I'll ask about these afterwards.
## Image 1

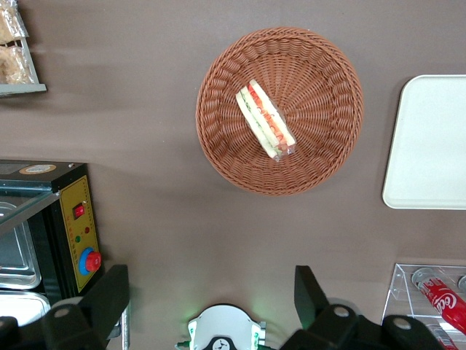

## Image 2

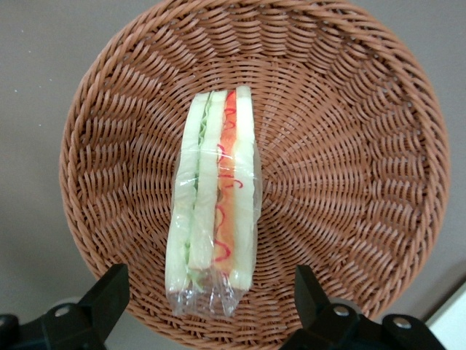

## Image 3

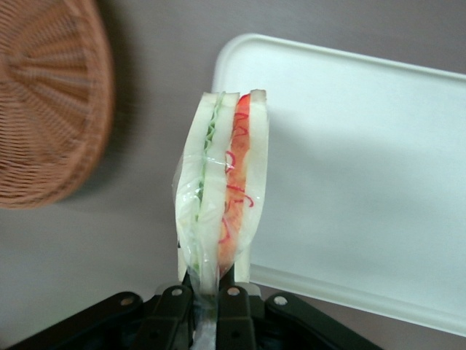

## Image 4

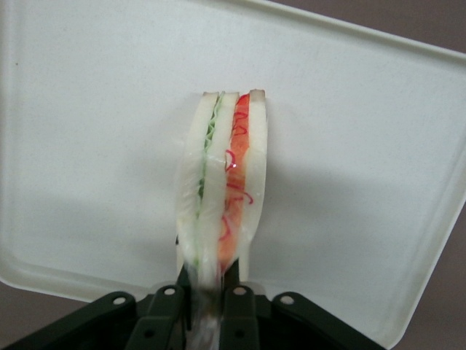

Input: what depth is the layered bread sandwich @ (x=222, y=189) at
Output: Around 16.1 centimeters
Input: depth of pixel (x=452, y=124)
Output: Around 21.8 centimeters
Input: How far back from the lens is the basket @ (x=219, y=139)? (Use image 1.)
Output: Around 54.9 centimeters
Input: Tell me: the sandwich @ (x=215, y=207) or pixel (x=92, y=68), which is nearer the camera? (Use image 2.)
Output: The sandwich @ (x=215, y=207)
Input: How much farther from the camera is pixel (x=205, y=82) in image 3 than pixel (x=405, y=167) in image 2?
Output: 6.5 centimeters
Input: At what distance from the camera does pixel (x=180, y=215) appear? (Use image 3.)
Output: Around 14.6 centimeters
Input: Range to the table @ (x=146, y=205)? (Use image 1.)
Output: Around 63.1 centimeters
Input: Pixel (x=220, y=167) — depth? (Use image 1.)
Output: Around 53.6 centimeters
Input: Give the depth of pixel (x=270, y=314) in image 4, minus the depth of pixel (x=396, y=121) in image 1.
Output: -43.0 centimeters
